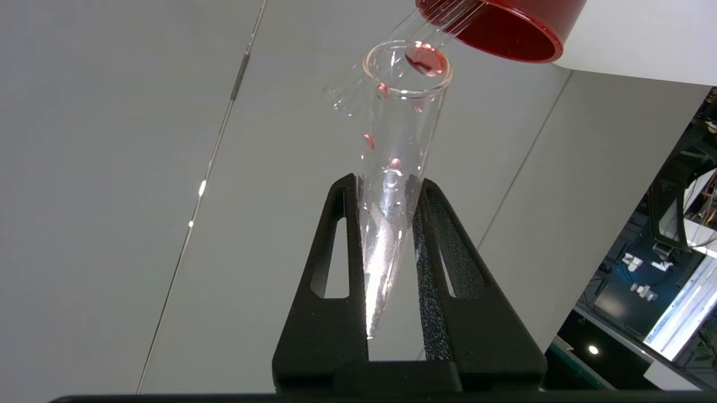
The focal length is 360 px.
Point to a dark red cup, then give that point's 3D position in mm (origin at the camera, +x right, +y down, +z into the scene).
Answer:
(503, 28), at (92, -106, 222)

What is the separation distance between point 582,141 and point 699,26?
1.083 feet

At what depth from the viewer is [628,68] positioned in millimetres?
402

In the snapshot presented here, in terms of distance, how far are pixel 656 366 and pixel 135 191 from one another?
305.5cm

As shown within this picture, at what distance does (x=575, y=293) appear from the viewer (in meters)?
0.781

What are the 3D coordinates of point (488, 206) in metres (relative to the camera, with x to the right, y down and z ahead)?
(0.205, 0.012, 0.556)

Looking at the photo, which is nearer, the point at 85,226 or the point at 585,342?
the point at 85,226

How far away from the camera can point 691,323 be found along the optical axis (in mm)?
2330

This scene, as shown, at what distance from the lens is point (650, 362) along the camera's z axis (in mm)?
2287

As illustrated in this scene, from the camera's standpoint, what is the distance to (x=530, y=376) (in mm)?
65

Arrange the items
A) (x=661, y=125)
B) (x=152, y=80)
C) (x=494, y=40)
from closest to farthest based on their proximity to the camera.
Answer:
(x=494, y=40) < (x=152, y=80) < (x=661, y=125)

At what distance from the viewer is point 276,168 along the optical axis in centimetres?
39.7

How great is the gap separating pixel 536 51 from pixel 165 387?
53.4cm

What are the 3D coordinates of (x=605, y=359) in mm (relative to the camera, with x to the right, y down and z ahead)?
(1669, 1070, 2380)

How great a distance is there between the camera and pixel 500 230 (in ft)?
1.934

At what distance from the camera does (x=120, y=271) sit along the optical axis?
37.4 cm

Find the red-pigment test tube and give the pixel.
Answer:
(400, 140)

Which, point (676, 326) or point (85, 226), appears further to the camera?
point (676, 326)
